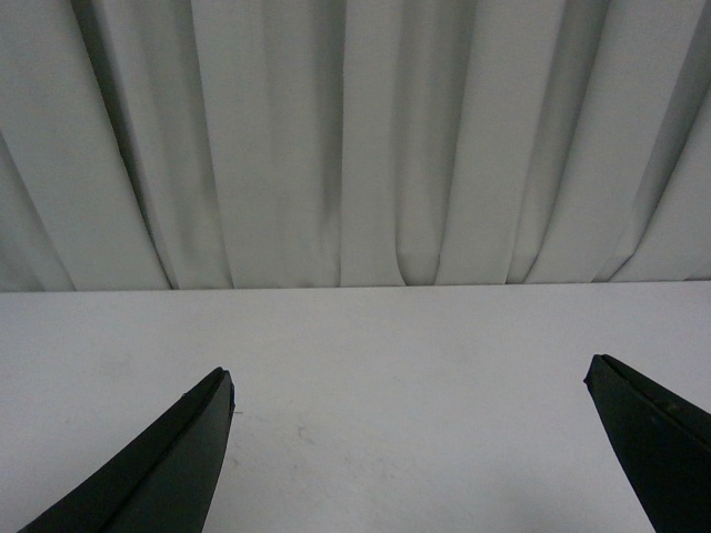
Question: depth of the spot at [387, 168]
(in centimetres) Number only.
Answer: 47.4

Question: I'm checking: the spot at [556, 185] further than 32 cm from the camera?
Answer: Yes.

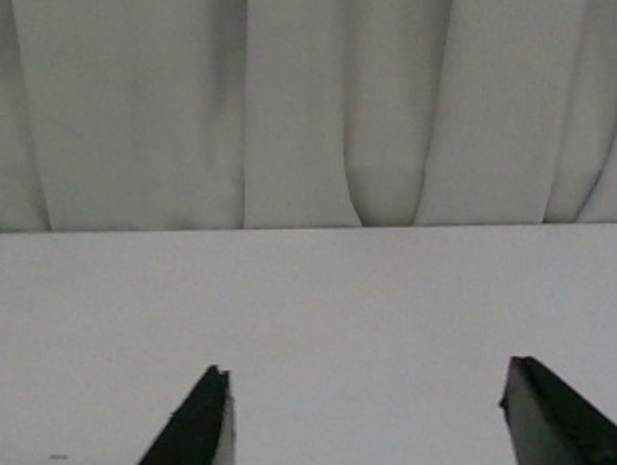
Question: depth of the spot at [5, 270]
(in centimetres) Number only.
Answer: 53.9

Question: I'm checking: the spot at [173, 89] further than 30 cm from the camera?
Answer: Yes.

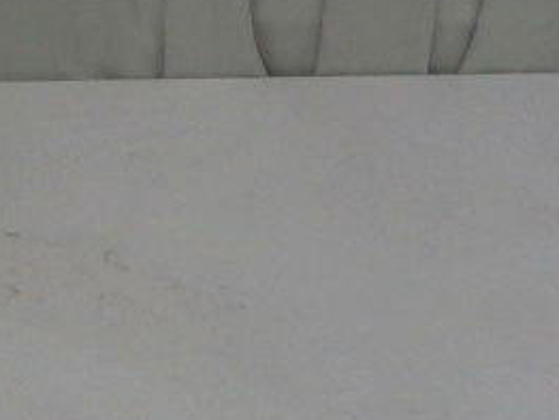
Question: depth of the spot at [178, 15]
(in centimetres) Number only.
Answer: 61.1

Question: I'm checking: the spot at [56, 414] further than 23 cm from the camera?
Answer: Yes.

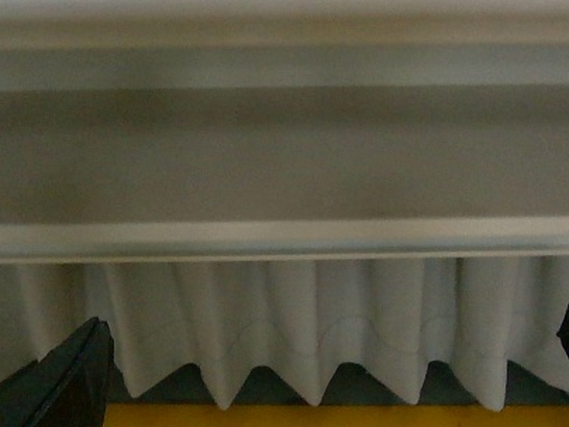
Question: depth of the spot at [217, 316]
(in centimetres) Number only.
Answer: 80.6

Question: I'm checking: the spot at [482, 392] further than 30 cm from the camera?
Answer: Yes.

